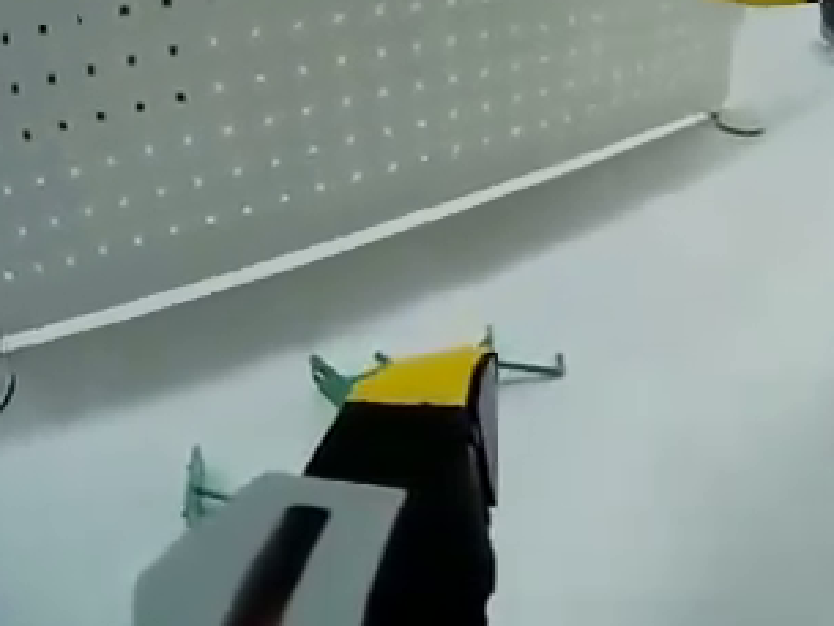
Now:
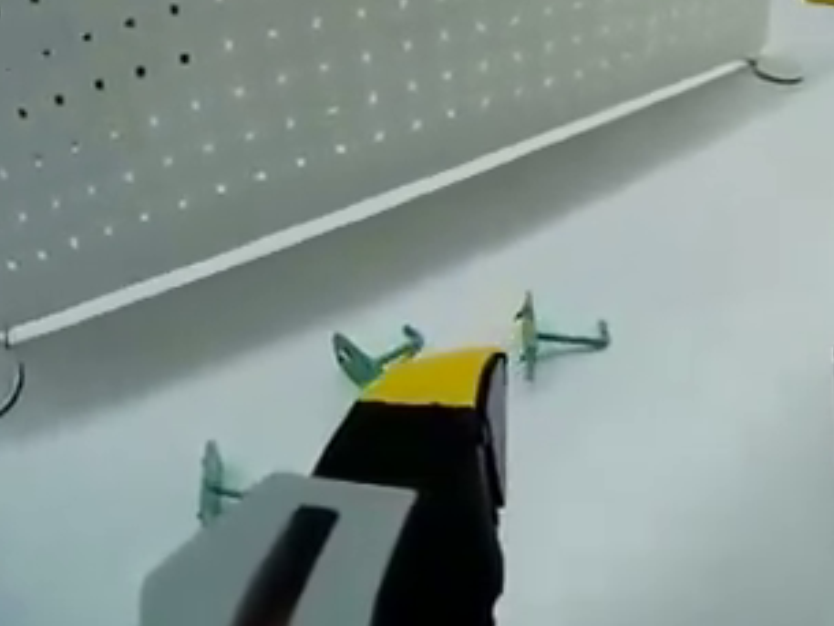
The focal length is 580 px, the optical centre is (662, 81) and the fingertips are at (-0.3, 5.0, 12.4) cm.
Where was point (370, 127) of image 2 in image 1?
[348, 167]
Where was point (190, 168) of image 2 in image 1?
[181, 197]
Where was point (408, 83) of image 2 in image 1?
[384, 128]
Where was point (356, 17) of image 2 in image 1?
[338, 65]
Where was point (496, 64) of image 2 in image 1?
[466, 113]
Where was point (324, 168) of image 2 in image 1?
[305, 204]
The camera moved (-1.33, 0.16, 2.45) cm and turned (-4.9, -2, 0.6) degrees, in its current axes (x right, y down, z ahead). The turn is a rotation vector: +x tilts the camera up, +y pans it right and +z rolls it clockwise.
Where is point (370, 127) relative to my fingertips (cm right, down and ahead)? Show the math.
In image 1: (348, 167)
Lens distortion: too large to triangulate
Depth by eye: about 30.9 cm
Right of the camera: about -17.1 cm
Down from the camera: about 2.7 cm
Offset = (right, down, depth) - fingertips = (-17.1, 2.7, 30.9) - (-0.3, 5.0, 12.4) = (-16.8, -2.3, 18.5) cm
Between the fingers? no
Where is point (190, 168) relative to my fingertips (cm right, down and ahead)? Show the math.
In image 1: (181, 197)
Lens distortion: too large to triangulate
Depth by eye: about 22.8 cm
Right of the camera: about -24.9 cm
Down from the camera: about 4.6 cm
Offset = (right, down, depth) - fingertips = (-24.9, 4.6, 22.8) - (-0.3, 5.0, 12.4) = (-24.6, -0.4, 10.4) cm
Between the fingers? no
